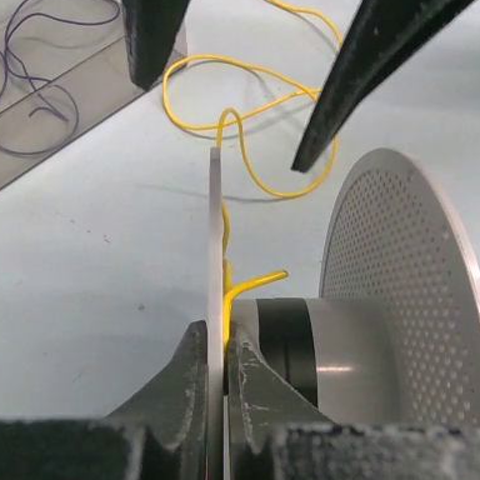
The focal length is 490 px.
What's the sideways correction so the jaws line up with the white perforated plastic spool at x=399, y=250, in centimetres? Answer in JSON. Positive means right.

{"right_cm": 5.9}

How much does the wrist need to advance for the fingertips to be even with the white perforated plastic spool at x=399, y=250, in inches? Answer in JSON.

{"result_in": 1.1}

